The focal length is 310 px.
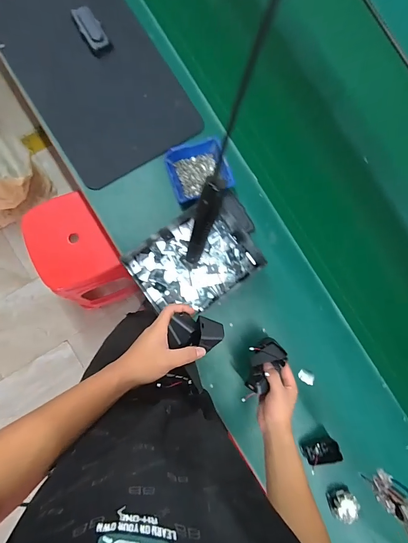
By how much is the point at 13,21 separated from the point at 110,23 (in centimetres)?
20.9

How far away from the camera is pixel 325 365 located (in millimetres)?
730

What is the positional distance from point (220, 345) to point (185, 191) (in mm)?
347

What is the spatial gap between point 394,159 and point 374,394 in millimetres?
544

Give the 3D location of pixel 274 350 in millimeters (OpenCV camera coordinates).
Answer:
(128, 144, 570)

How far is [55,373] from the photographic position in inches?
53.21

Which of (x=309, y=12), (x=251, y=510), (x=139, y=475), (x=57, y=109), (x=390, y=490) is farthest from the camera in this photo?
(x=309, y=12)

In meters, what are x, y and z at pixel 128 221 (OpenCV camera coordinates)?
(-0.165, -0.109, 0.684)

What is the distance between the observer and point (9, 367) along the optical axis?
1.357 m

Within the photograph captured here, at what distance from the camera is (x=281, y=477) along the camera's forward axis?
1.596 feet

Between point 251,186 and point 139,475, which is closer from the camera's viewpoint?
point 139,475

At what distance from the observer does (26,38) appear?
68.7 cm

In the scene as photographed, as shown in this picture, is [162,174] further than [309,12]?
No

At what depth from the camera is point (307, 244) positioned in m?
0.742

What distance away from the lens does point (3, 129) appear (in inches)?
49.53

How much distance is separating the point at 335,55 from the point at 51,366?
1.499 m

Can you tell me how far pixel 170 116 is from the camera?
692 millimetres

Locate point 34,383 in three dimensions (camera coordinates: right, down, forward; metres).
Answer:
(-0.732, 0.484, 1.351)

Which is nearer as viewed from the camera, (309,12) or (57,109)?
(57,109)

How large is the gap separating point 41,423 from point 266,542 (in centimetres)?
25.4

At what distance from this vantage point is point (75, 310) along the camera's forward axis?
4.514 feet

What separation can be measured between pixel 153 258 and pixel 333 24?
76.7cm

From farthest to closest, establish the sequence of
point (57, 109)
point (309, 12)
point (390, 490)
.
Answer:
point (309, 12) → point (57, 109) → point (390, 490)
